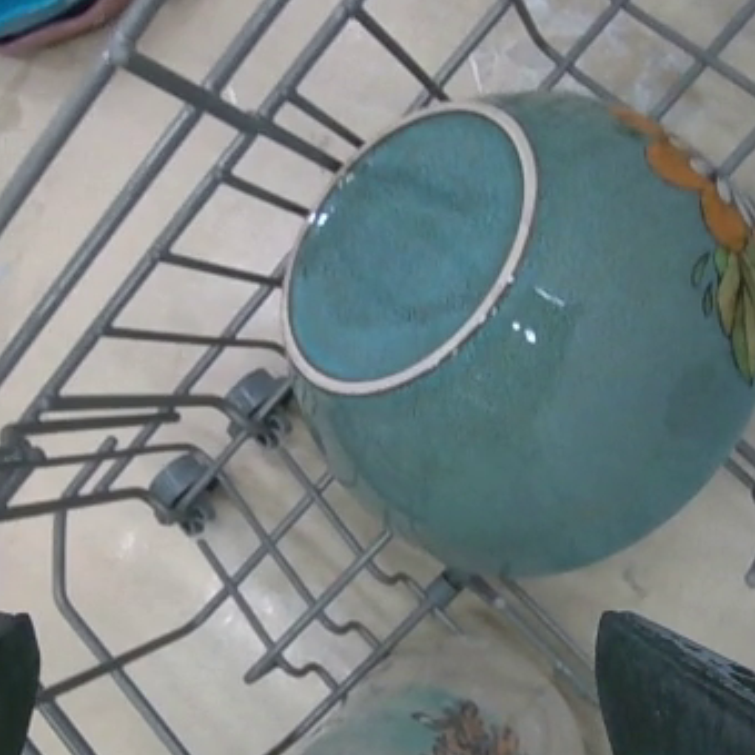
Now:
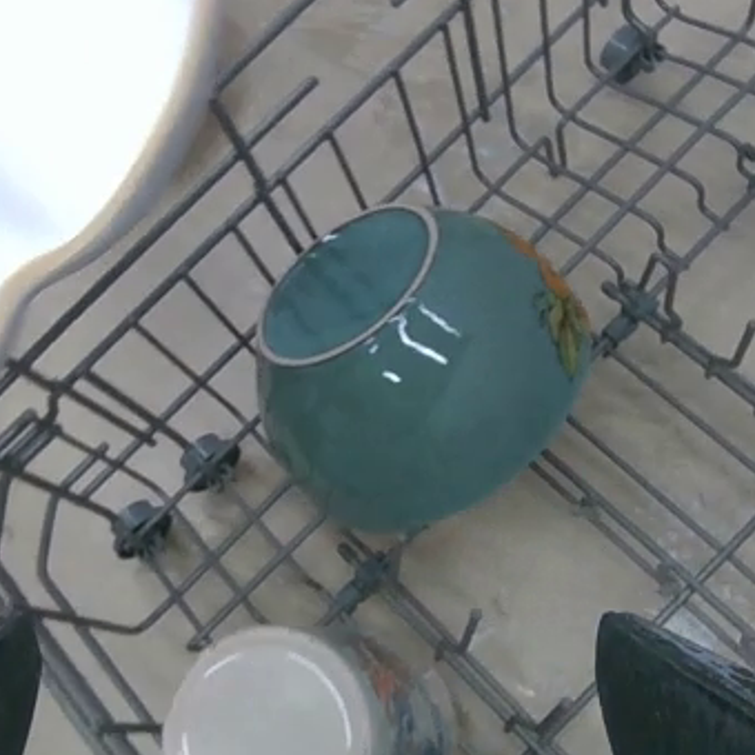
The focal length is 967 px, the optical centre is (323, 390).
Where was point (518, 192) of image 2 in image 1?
[657, 3]
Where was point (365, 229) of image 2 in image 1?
[427, 142]
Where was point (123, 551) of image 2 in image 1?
[165, 522]
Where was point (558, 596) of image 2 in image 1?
[714, 576]
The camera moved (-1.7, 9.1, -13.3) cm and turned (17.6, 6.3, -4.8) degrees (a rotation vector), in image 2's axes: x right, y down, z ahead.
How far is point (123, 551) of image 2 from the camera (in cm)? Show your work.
Same point in image 1: (165, 522)
Lens distortion: small
Without the rotation = (165, 522) rotated by (-17.6, -6.3, 4.8) degrees = (6, 836)
Disparity in y = 836 - 551 = 285 px
Pixels from centre = 836 - 390 = 446 px
Depth = (focal length * move down - pixels from centre * move ahead) / disparity = (967 * 9.1 - 446 * (-13.3)) / 285 = (8799.7 - (-5931.8)) / 285 = 14731.5 / 285 = 51.7 cm
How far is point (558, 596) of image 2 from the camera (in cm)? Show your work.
Same point in image 1: (714, 576)
Lens distortion: small
Without the rotation = (714, 576) rotated by (-17.6, -6.3, 4.8) degrees = (602, 932)
Disparity in y = 932 - 596 = 336 px
Pixels from centre = 932 - 390 = 542 px
Depth = (focal length * move down - pixels from centre * move ahead) / disparity = (967 * 9.1 - 542 * (-13.3)) / 336 = (8799.7 - (-7208.6)) / 336 = 16008.3 / 336 = 47.6 cm
